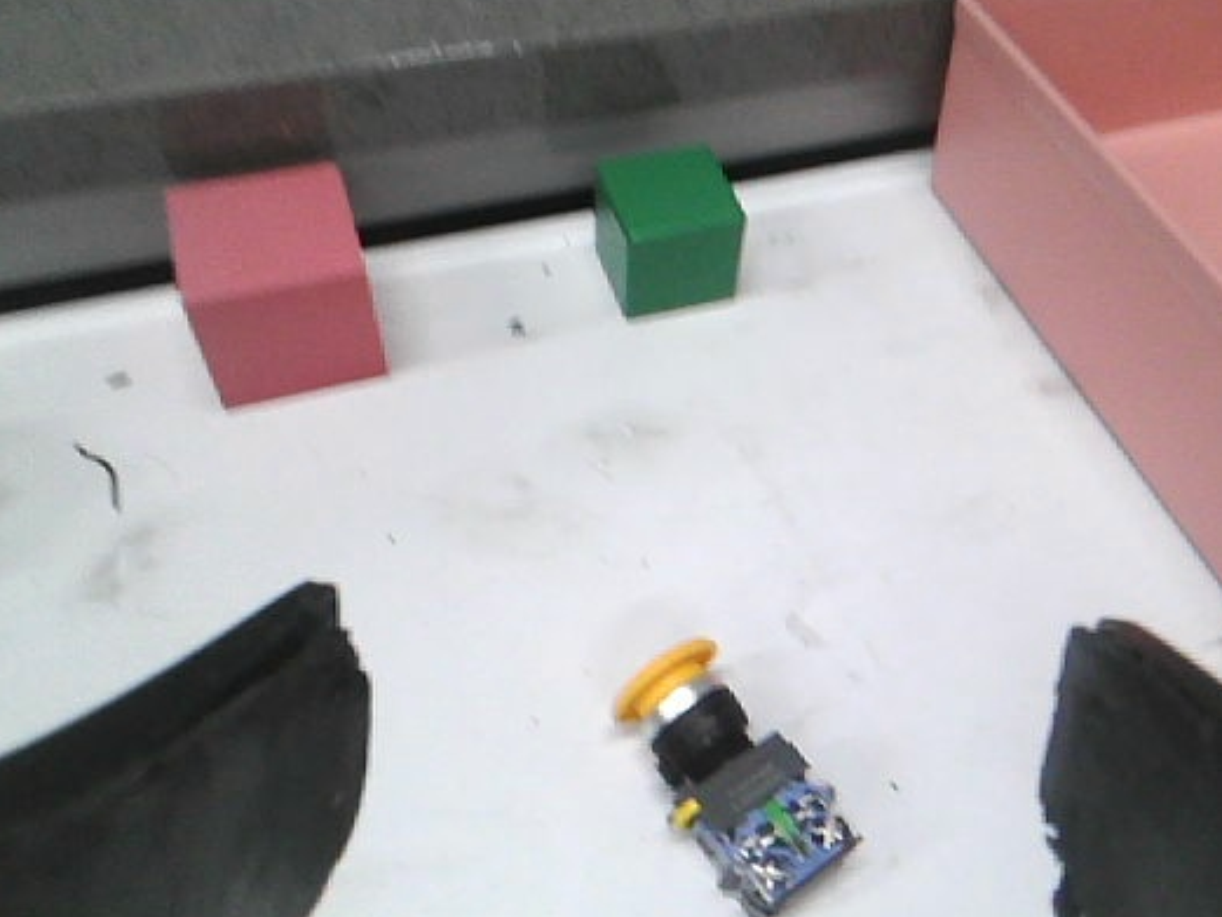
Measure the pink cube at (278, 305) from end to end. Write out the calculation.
True size ≈ 8.0 cm
Opposite edges: (250, 175), (297, 393)
Apparent size = sqrt((297 - 250)^2 + (393 - 175)^2) = 223 px
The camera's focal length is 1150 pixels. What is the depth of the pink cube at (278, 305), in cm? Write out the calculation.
Distance = focal length * true size / apparent size = 1150 * 8.0 / 223 = 41.3 cm
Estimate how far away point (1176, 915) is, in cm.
8.9
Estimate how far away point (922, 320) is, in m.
0.484
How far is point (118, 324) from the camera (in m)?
0.446
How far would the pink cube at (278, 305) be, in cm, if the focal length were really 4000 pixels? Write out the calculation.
Distance = focal length * true size / apparent size = 4000 * 8.0 / 223 = 143.5 cm
